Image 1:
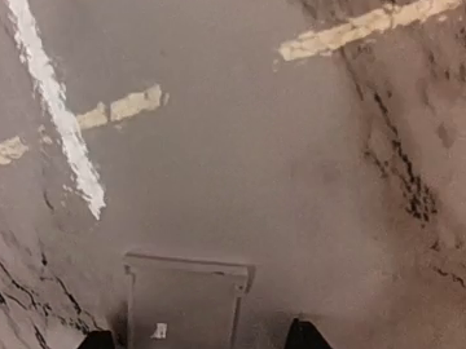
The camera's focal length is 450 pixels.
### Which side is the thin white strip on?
right

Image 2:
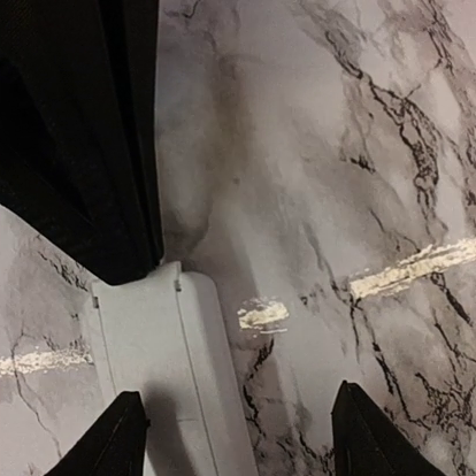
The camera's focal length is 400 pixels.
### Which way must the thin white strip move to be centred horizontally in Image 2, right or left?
left

